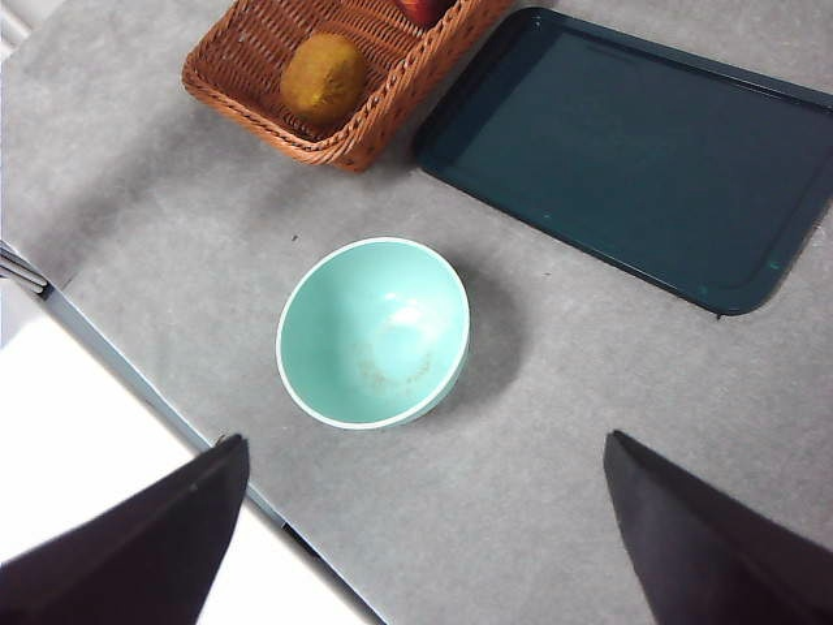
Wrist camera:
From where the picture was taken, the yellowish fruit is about 46 centimetres away.
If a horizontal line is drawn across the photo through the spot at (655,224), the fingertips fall below it.
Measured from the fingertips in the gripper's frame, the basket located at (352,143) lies 5 centimetres to the left, 3 centimetres up and 31 centimetres forward.
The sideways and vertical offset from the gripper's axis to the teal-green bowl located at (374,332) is 4 centimetres to the left and 9 centimetres down.
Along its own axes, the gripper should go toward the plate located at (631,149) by 14 centimetres to the right and 3 centimetres up.
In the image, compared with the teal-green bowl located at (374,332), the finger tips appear lower.
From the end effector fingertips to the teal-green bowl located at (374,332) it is 28 centimetres.
